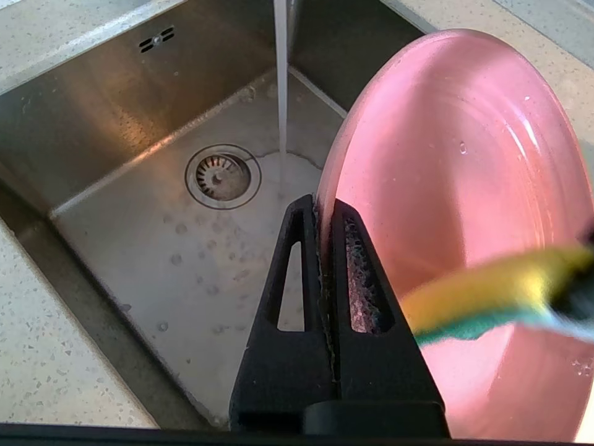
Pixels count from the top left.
[request] What's the 3D distance the point at <59, 188> to the point at <151, 364>, in centimetres?
[reply] approx. 26.6 centimetres
[request] the depth at the point at <59, 188>, in centimetres?
[reply] approx. 52.2 centimetres
[request] How far into the scene is the point at <67, 342>, counting from the camera, in centimetres?
[reply] approx. 29.0 centimetres
[request] Length of the straight line joining the point at <67, 342> and the point at <180, 304>, in centimetres?
[reply] approx. 23.0 centimetres
[request] The point at <165, 101> or the point at <30, 373>, farther from camera?
[reply] the point at <165, 101>
[request] In terms of depth, which comes first from the camera: the point at <180, 304> or the point at <2, 350>?
[reply] the point at <2, 350>
[request] camera to the point at <151, 364> distance pls
Report lengths in centimetres.
[reply] approx. 46.2 centimetres
[request] Calculate the distance from the point at <30, 373> to the point at <2, 350>. Report lengths in centimetres.
[reply] approx. 2.8 centimetres
